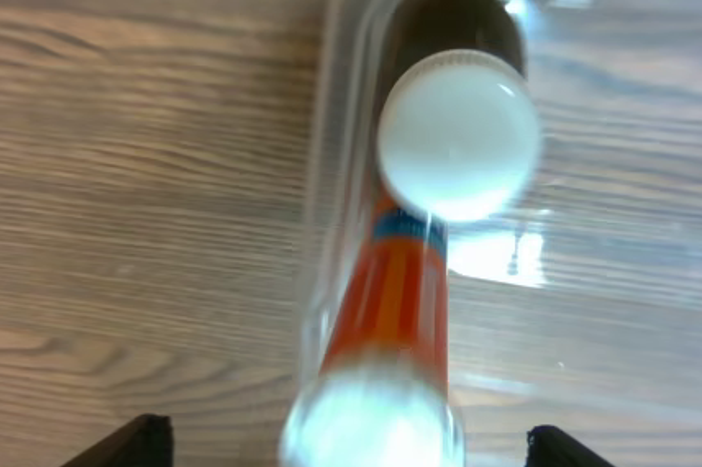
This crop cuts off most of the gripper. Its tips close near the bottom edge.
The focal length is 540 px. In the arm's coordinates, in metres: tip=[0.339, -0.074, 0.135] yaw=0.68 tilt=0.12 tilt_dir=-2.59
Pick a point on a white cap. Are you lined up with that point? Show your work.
White cap: pixel (460, 133)
Going straight down, the gripper lands at: (343, 436)
Offset right in the picture ≈ 0.017 m
Offset up in the picture ≈ 0.052 m
Picture right, in the arm's axes = (cos(yaw), sin(yaw)) = (cos(0.68), sin(0.68)) = (0.778, 0.629)
Picture up, in the arm's axes = (-sin(yaw), cos(yaw)) = (-0.629, 0.778)
Move = offset right × picture right + offset up × picture up = 0.017 × (0.778, 0.629) + 0.052 × (-0.629, 0.778) = (-0.019, 0.051) m
Goal = tip + move = (0.339, -0.074) + (-0.019, 0.051) = (0.320, -0.023) m
Distance to move = √((-0.019)² + 0.051²) = 0.054 m
Lined up (within 0.02 m)? 0.054 ≥ 0.02, so no
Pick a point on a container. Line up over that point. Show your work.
Container: pixel (660, 287)
Going straight down, the gripper lands at: (343, 436)
Offset right in the picture ≈ 0.119 m
Offset up in the picture ≈ -0.036 m, ignoring height (the point only appears above the landing spot because of the viewpoint)
Picture right, in the arm's axes = (cos(yaw), sin(yaw)) = (cos(0.68), sin(0.68)) = (0.778, 0.629)
Picture up, in the arm's axes = (-sin(yaw), cos(yaw)) = (-0.629, 0.778)
Move = offset right × picture right + offset up × picture up = 0.119 × (0.778, 0.629) + (-0.036) × (-0.629, 0.778) = (0.115, 0.047) m
Goal = tip + move = (0.339, -0.074) + (0.115, 0.047) = (0.454, -0.027) m
Distance to move = √(0.115² + 0.047²) = 0.124 m
Lined up to begin with (within 0.02 m)? 0.124 ≥ 0.02, so no
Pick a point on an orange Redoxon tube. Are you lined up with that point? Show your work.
Orange Redoxon tube: pixel (389, 323)
Going straight down, the gripper lands at: (343, 436)
Offset right in the picture ≈ 0.006 m
Offset up in the picture ≈ 0.013 m
Picture right, in the arm's axes = (cos(yaw), sin(yaw)) = (cos(0.68), sin(0.68)) = (0.778, 0.629)
Picture up, in the arm's axes = (-sin(yaw), cos(yaw)) = (-0.629, 0.778)
Move = offset right × picture right + offset up × picture up = 0.006 × (0.778, 0.629) + 0.013 × (-0.629, 0.778) = (-0.004, 0.014) m
Goal = tip + move = (0.339, -0.074) + (-0.004, 0.014) = (0.335, -0.060) m
Distance to move = √((-0.004)² + 0.014²) = 0.015 m
Lined up (within 0.02 m)? 0.015 < 0.02, so yes
